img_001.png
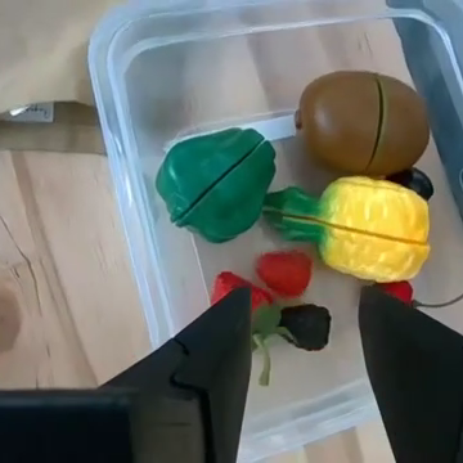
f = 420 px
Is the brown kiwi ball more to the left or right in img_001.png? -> Right
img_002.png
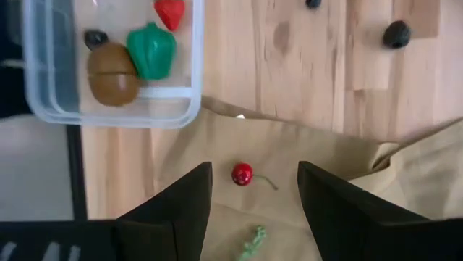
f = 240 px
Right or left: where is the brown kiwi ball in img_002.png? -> Left
